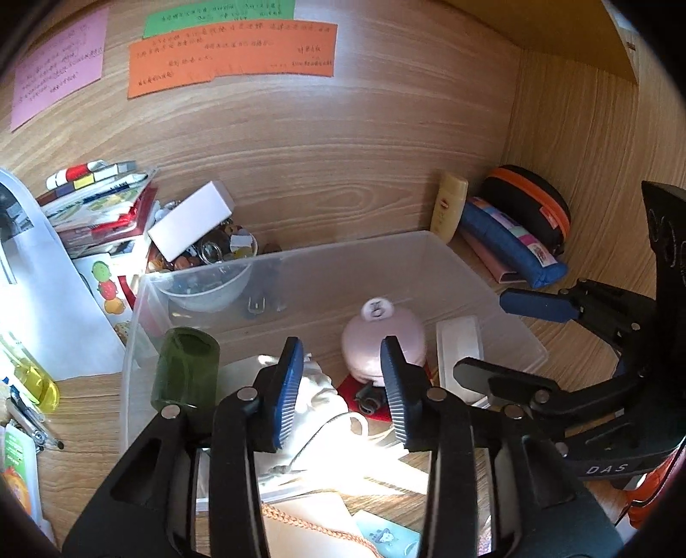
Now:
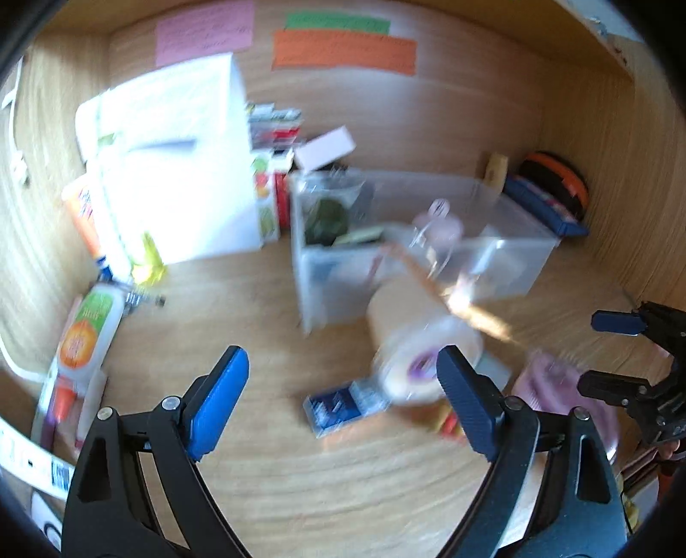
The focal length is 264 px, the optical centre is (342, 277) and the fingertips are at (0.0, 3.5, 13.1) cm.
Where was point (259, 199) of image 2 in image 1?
[111, 315]
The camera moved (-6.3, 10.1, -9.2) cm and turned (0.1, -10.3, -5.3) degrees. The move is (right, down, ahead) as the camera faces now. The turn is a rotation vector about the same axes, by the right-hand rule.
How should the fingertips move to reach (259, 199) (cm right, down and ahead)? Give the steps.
Same point in image 1: (111, 315)
Lens distortion: too large to triangulate
Estimated depth: about 27.5 cm
Right of the camera: about -9.3 cm
Down from the camera: about -8.7 cm
Offset = (right, down, depth) - fingertips = (-9.3, -8.7, 27.5) - (0.0, 3.5, 13.1) = (-9.3, -12.2, 14.4) cm
Between the fingers? no
